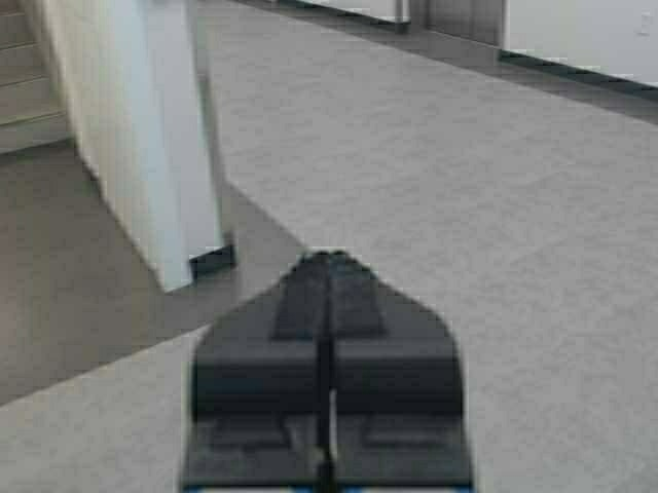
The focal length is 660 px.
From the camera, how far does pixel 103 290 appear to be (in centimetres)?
229.7

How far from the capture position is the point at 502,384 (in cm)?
177.5

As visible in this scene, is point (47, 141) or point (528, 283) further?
point (47, 141)

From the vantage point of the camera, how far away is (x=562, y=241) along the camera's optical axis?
7.933 feet

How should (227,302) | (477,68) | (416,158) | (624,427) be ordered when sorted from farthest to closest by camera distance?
(477,68)
(416,158)
(227,302)
(624,427)

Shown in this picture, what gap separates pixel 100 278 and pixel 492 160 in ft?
5.871

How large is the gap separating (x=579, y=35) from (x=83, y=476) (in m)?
3.661

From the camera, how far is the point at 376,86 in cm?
423.5

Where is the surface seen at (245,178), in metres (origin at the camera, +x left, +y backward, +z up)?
(0.508, -3.065, 0.241)

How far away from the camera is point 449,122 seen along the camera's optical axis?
3.586 meters

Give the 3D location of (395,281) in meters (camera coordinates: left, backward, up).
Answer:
(-0.132, -2.226, -0.172)

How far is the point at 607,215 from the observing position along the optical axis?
2.580m

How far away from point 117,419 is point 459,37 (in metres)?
4.397

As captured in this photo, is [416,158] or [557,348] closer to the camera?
[557,348]

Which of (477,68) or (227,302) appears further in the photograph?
(477,68)

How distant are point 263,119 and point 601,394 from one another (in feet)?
8.507

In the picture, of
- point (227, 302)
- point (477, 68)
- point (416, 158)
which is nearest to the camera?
point (227, 302)

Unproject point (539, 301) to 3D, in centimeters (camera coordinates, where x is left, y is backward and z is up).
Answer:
(-57.9, -209.7, -22.5)

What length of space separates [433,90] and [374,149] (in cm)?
101.5

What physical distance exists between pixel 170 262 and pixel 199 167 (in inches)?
13.22

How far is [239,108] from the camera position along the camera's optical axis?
13.012ft

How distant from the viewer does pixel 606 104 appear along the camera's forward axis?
374.7 centimetres

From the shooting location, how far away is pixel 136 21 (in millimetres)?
1897
